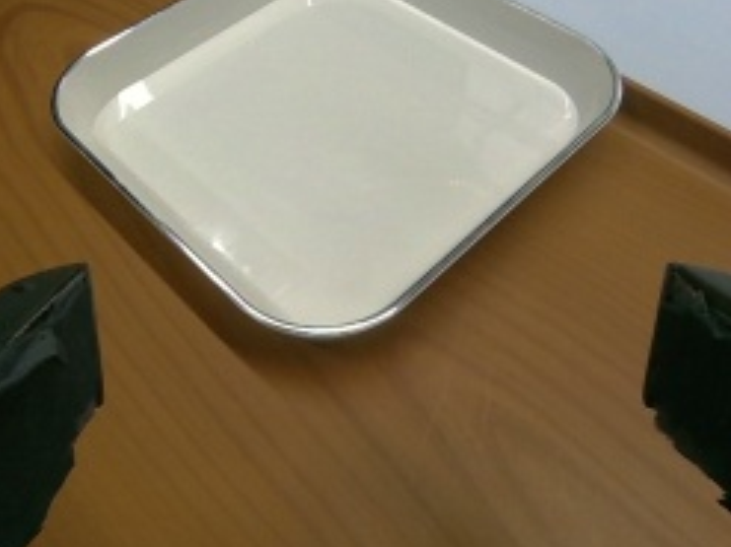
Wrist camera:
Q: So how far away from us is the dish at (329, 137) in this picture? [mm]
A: Roughly 223 mm from the viewpoint.
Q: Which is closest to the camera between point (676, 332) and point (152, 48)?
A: It's point (676, 332).
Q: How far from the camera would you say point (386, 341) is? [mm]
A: Roughly 181 mm.
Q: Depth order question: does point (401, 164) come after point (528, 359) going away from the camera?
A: Yes.
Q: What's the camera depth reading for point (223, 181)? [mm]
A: Close to 213 mm.
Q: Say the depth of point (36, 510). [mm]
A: 71 mm.
